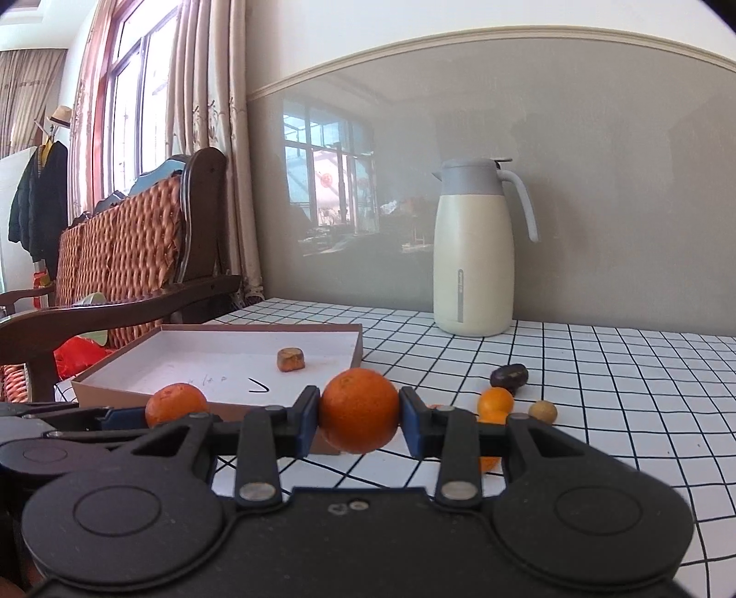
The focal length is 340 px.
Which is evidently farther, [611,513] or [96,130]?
[96,130]

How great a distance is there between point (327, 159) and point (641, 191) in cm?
63.0

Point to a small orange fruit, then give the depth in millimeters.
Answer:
(495,405), 275 millimeters

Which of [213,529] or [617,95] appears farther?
[617,95]

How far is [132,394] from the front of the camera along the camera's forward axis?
27.3cm

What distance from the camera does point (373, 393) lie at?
12.1cm

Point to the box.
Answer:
(128, 391)

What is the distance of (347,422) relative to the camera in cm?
11.7

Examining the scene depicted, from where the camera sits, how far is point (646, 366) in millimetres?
331

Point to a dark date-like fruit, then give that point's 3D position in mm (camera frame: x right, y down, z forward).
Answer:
[509,376], at (150, 65, 320)

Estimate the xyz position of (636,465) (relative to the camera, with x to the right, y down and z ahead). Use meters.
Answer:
(0.223, 0.124, 0.189)

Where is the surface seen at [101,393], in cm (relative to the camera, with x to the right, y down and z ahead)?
(-27.7, 8.7, 28.2)

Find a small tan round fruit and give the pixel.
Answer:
[543,411]

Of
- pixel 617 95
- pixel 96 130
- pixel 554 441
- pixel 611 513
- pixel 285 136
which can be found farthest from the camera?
pixel 96 130

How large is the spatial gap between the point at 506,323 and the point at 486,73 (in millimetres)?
456

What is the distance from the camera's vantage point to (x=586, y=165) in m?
0.451

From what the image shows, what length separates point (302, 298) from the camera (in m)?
0.814

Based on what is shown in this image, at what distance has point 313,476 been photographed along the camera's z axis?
0.789 ft

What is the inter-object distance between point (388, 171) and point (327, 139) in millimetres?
169

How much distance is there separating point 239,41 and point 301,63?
8.35 inches

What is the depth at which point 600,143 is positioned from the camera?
42.5 cm

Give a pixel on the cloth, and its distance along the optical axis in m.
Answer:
(620,414), 0.257 m
